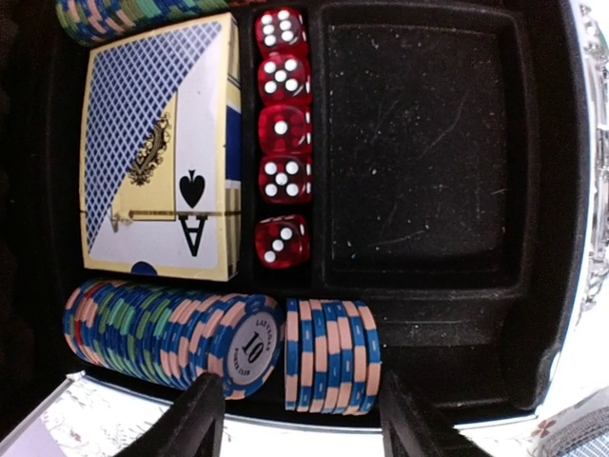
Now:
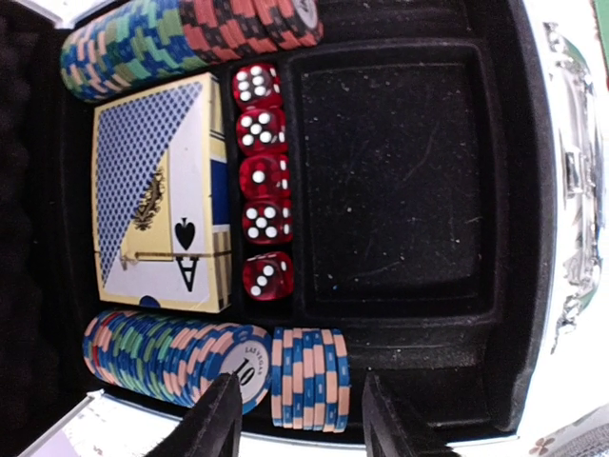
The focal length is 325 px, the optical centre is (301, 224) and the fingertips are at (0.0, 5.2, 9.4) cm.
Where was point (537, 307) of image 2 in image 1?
[571, 279]
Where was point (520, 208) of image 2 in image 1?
[551, 181]
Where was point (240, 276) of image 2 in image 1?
[251, 240]
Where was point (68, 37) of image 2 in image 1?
out of view
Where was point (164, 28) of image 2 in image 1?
out of view
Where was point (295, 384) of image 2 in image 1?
[317, 361]
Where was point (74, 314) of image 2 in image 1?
[54, 285]
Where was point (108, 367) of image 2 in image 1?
[92, 346]
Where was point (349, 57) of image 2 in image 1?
[382, 13]
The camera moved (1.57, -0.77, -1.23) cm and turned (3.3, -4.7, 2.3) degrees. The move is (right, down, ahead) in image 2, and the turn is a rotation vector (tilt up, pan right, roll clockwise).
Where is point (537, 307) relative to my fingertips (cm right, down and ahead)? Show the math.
Same point in image 1: (571, 279)
Lens distortion: too large to triangulate
Depth by eye ≈ 7.8 cm
Right of the camera ≈ 7.1 cm
Down from the camera ≈ 2.5 cm
From the fingertips = (right, down, depth) - fingertips = (7.1, 2.5, 7.8) - (0.0, 5.2, 9.4) = (7.1, -2.7, -1.6) cm
Between the fingers? no
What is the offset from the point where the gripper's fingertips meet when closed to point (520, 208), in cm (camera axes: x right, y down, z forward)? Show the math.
Same point in image 1: (551, 181)
Lens distortion: too large to triangulate
Depth by eye ≈ 8.7 cm
Right of the camera ≈ 6.9 cm
Down from the camera ≈ -0.5 cm
From the fingertips = (right, down, depth) - fingertips = (6.9, -0.5, 8.7) - (0.0, 5.2, 9.4) = (6.9, -5.7, -0.7) cm
Between the fingers? no
